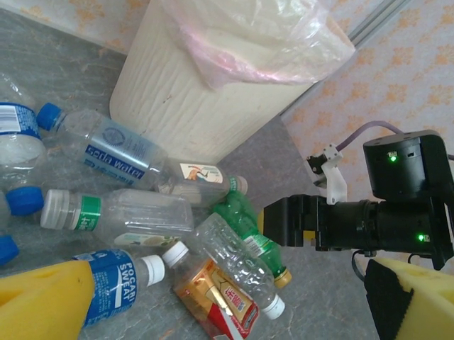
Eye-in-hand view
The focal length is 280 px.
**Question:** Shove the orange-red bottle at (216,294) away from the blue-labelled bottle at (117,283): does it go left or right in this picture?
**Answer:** right

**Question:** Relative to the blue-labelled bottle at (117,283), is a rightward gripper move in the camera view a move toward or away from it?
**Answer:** away from

